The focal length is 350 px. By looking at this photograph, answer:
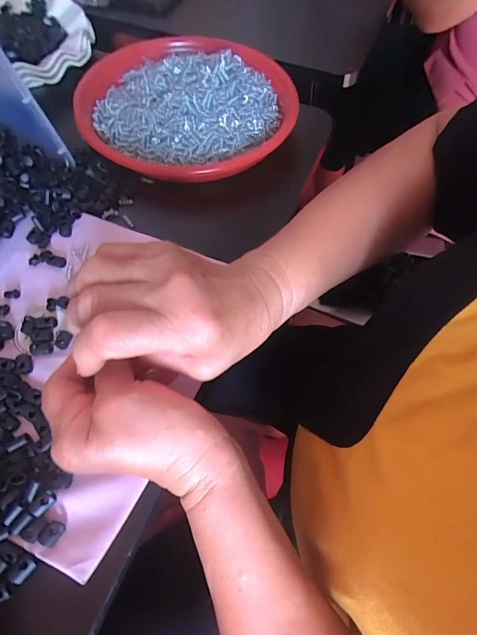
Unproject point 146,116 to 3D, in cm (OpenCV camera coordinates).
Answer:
(-8.8, -20.0, 41.7)

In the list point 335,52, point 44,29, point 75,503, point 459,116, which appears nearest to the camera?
point 75,503

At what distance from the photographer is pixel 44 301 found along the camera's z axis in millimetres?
338

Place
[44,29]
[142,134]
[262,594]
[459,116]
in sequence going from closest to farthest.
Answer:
[262,594]
[459,116]
[142,134]
[44,29]

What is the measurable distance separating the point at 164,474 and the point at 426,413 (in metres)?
0.15

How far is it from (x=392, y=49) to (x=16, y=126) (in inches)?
27.16

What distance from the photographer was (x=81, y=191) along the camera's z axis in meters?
0.39

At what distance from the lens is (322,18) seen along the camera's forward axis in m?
0.68

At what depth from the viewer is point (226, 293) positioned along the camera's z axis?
0.22 meters

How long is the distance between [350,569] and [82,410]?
0.564 feet

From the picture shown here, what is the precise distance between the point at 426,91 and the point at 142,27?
0.58 m

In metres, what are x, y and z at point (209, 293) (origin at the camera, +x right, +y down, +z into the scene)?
(-0.013, -0.010, 0.206)

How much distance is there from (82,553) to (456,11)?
31.10 inches

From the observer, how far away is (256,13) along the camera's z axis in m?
0.70

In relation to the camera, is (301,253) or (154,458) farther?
(301,253)

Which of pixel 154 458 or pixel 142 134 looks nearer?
pixel 154 458

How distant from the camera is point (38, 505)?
23.8 cm

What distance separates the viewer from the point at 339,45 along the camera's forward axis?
71.1 centimetres

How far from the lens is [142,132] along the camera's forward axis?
41.7 centimetres

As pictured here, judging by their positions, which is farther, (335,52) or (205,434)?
(335,52)

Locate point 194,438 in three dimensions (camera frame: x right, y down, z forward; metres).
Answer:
(-0.023, 0.072, 0.199)

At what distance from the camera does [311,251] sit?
270mm

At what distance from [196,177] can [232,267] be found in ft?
0.60
